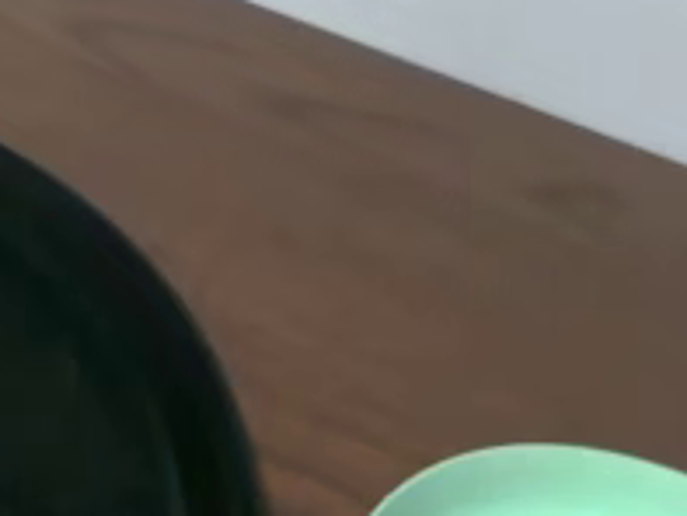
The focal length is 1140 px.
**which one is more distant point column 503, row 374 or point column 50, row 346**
Point column 503, row 374

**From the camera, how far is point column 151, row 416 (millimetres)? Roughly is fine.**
~346 millimeters

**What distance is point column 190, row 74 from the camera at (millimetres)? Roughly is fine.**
~538 millimeters

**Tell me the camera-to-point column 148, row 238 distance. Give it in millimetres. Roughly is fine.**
~426 millimeters

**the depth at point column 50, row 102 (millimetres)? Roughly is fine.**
~480 millimeters

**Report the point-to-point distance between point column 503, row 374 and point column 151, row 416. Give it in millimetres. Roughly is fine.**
~141 millimeters

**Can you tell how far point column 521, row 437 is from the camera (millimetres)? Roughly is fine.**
~403 millimeters

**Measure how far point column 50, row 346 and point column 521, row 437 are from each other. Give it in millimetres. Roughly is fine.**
~161 millimeters

